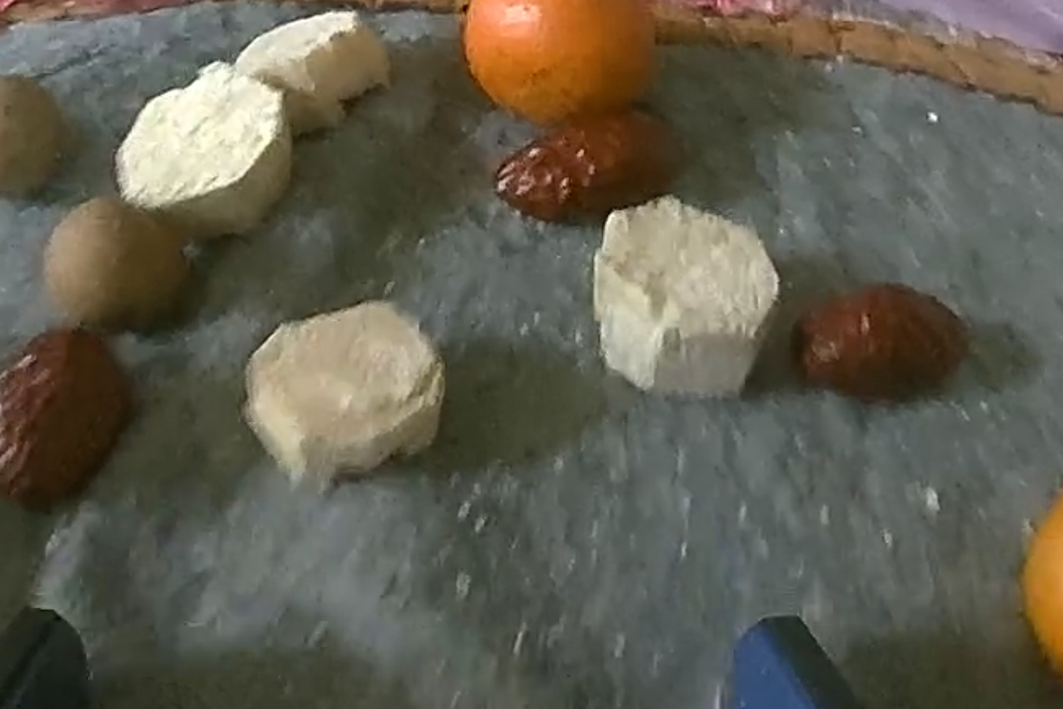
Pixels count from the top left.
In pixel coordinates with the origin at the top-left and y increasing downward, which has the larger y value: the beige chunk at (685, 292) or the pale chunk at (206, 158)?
the beige chunk
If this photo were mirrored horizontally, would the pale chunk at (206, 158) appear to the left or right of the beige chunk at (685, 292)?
right
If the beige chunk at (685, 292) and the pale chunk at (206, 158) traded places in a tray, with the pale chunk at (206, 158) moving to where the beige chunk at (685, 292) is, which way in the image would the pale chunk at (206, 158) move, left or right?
right
